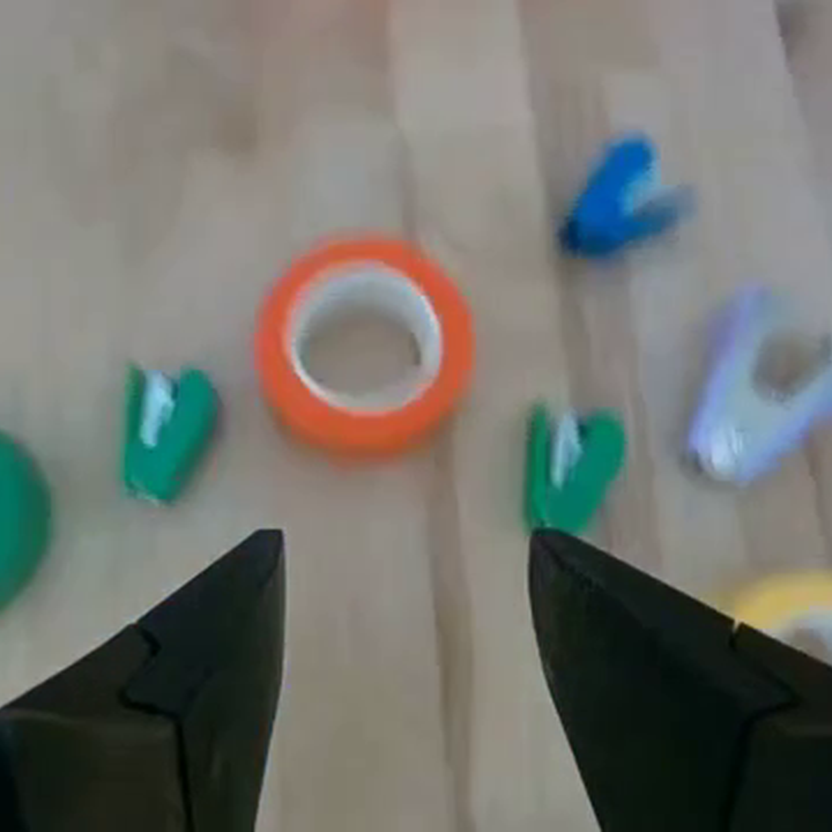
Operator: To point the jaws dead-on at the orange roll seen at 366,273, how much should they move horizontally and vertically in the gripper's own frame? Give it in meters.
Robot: Left by 0.001 meters, up by 0.022 meters.
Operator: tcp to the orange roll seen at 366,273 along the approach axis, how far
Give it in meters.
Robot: Approximately 0.119 meters.
